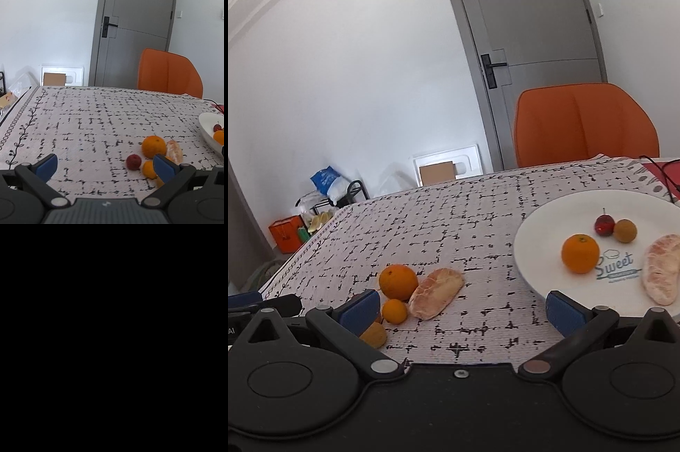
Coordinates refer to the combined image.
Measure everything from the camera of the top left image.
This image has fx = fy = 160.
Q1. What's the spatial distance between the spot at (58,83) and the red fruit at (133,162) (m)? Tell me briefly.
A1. approx 1.550m

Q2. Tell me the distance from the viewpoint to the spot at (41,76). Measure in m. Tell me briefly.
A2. Close to 1.554m.

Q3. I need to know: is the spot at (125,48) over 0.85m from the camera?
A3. Yes.

